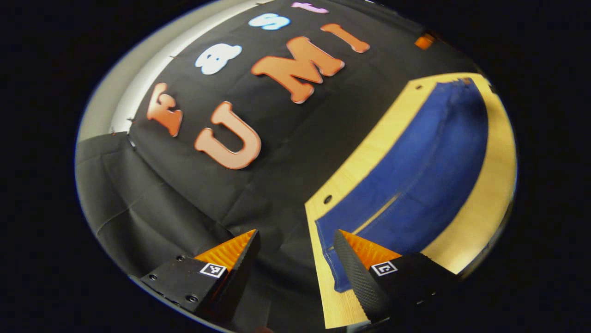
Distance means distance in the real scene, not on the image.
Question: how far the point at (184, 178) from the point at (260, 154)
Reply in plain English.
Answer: About 17.8 in, straight-line.

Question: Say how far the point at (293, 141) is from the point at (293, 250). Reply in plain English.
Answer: roughly 27.0 in

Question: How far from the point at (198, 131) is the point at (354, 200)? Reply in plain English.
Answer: 31.6 in

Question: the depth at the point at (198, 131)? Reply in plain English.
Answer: Maybe 24.2 in.

